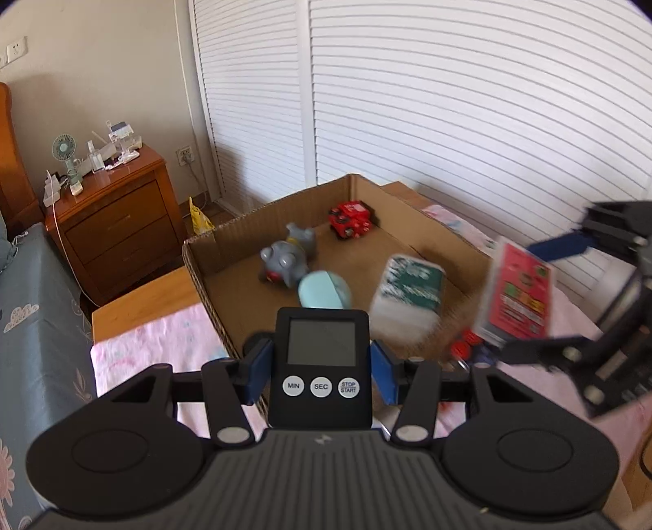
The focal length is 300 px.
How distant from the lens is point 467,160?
0.487m

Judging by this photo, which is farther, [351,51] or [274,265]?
[351,51]

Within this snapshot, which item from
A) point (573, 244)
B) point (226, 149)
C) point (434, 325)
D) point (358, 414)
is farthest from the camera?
point (226, 149)

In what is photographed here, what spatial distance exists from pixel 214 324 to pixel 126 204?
87.5 cm

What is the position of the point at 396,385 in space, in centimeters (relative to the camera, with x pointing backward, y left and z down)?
(-9.9, -2.6, 3.9)

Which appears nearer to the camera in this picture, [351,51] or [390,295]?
[390,295]

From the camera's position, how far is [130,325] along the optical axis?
32.1 cm

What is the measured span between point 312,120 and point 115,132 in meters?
0.718

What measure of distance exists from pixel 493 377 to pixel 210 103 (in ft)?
4.652

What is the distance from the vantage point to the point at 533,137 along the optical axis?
36.6 centimetres

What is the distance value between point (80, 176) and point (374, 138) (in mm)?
1033

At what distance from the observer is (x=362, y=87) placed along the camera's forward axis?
1.826 feet

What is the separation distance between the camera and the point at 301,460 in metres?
0.052

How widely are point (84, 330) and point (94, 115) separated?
864 mm

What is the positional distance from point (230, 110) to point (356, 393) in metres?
1.206

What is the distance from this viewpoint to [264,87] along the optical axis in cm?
80.7

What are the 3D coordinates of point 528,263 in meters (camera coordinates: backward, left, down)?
(-0.181, -0.148, -0.008)

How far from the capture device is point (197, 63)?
1.002m

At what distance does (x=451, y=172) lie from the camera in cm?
52.7

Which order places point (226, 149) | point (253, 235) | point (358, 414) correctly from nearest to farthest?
point (358, 414) → point (253, 235) → point (226, 149)

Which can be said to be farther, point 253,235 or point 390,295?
point 253,235

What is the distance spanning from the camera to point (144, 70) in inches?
35.35

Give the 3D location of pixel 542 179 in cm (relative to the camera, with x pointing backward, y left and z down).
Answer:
(-39.1, -36.8, -15.9)
